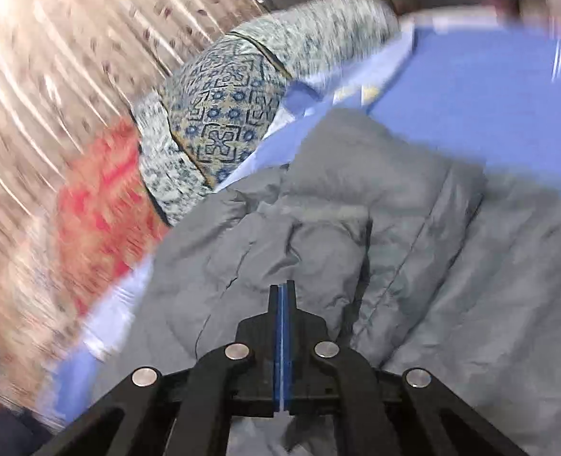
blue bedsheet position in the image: [471, 95]
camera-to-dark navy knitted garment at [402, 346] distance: no dark navy knitted garment in view
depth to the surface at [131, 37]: 868 millimetres
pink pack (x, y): no pink pack in view
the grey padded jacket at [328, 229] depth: 209 millimetres
